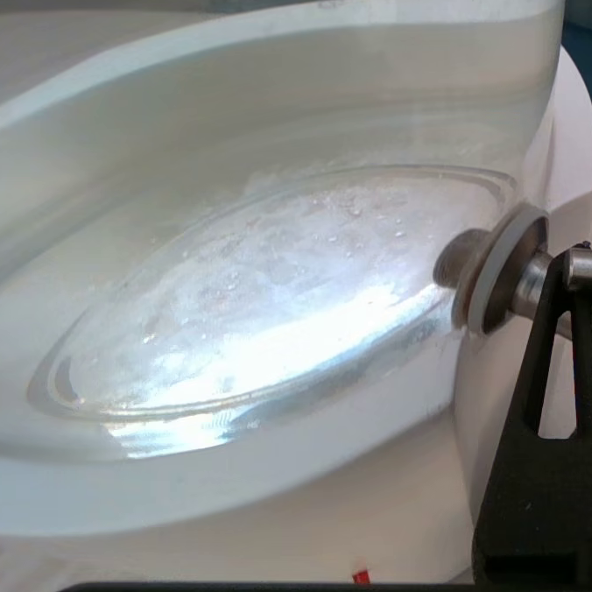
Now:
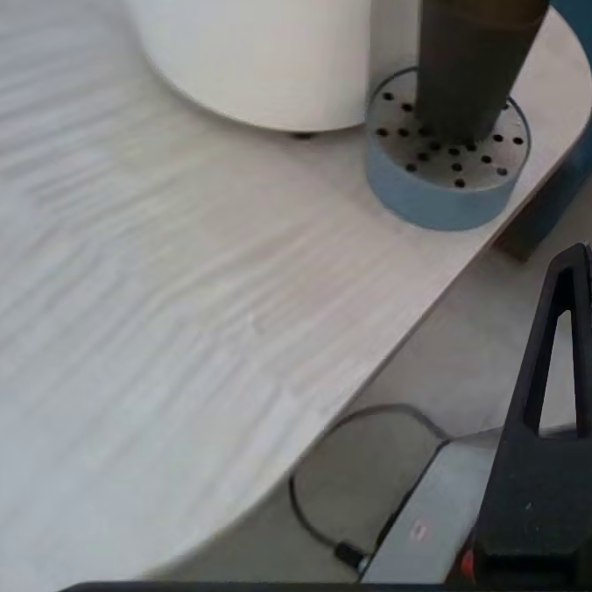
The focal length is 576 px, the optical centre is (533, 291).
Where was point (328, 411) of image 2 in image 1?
out of view
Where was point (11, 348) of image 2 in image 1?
out of view
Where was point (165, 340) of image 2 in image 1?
out of view
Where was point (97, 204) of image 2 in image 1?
out of view
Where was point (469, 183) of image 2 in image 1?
out of view
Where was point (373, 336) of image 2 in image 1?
out of view
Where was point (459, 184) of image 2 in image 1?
out of view
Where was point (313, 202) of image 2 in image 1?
out of view
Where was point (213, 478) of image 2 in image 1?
out of view
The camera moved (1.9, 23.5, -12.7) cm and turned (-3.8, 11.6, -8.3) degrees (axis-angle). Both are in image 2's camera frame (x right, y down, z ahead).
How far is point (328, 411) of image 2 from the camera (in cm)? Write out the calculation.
In image 1: out of view, so can't triangulate
Depth by eye: about 34.0 cm
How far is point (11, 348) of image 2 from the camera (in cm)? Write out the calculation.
In image 1: out of view, so can't triangulate
Depth by eye: about 30.7 cm
